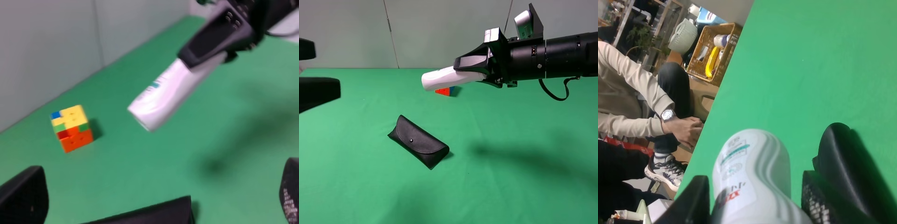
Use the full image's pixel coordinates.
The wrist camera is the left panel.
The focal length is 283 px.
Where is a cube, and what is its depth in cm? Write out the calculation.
Location: (71, 128)
Edge pixels: (64, 109), (79, 147)
Size in pixels = √((79 - 64)² + (147 - 109)²) = 41 px
Actual size ≈ 6.9 cm
Depth = focal length · actual size / size in pixels = 283 · 6.9 / 41 = 47.6 cm
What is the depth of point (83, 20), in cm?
57.9
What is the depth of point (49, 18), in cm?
51.3
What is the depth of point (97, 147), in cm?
48.7
